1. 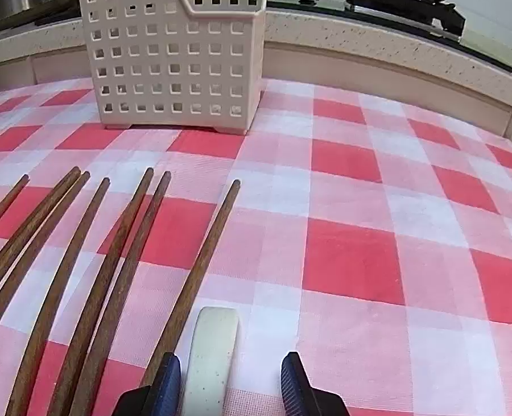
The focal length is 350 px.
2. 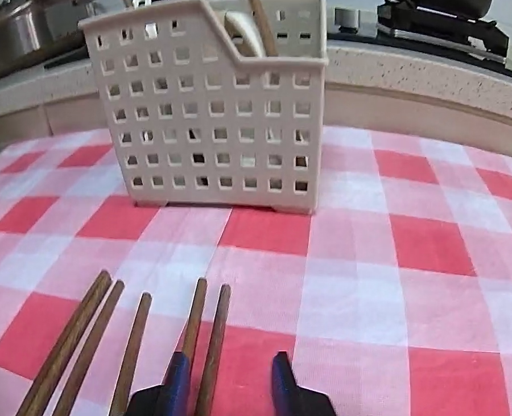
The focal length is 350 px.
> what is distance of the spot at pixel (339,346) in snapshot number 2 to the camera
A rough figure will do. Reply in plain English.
Relative to the camera, the spot at pixel (339,346) in snapshot number 2 sits at a depth of 15cm.
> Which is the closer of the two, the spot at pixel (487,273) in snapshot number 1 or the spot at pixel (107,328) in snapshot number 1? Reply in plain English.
Looking at the spot at pixel (487,273) in snapshot number 1 and the spot at pixel (107,328) in snapshot number 1, what sits nearer the lens is the spot at pixel (107,328) in snapshot number 1.
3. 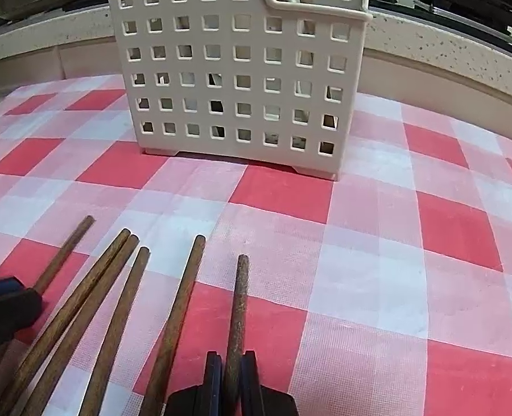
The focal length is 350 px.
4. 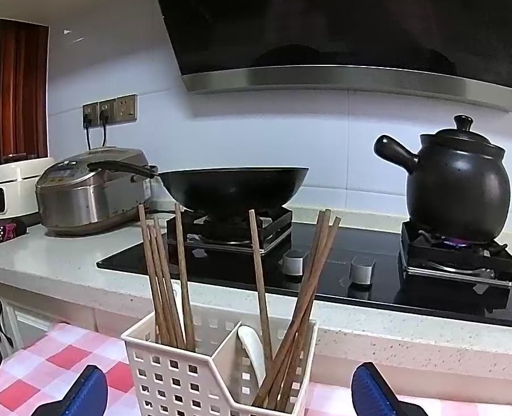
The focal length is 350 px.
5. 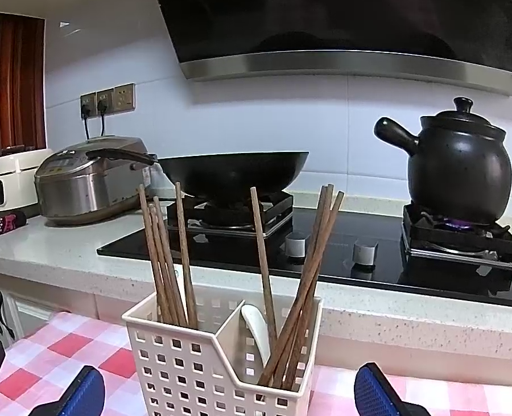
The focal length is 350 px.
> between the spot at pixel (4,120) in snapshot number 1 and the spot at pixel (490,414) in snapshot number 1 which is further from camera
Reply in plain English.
Checking the spot at pixel (4,120) in snapshot number 1 against the spot at pixel (490,414) in snapshot number 1, the farther from the camera turns out to be the spot at pixel (4,120) in snapshot number 1.
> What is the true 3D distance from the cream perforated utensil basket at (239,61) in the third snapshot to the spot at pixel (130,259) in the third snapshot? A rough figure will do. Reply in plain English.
The 3D distance between the cream perforated utensil basket at (239,61) in the third snapshot and the spot at pixel (130,259) in the third snapshot comes to 12cm.
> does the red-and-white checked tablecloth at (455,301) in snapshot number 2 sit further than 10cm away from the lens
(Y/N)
Y
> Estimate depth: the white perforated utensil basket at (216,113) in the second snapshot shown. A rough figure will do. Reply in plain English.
The range from the camera to the white perforated utensil basket at (216,113) in the second snapshot shown is 21cm.
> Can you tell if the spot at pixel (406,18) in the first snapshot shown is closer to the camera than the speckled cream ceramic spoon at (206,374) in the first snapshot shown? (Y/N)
N
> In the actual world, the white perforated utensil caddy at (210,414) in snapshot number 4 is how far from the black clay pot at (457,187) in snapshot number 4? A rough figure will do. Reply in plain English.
distance from the white perforated utensil caddy at (210,414) in snapshot number 4 to the black clay pot at (457,187) in snapshot number 4 is roughly 51cm
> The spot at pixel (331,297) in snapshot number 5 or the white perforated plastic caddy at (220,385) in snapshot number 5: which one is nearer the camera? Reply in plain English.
Of the white perforated plastic caddy at (220,385) in snapshot number 5 and the spot at pixel (331,297) in snapshot number 5, the one nearer the lens is the white perforated plastic caddy at (220,385) in snapshot number 5.
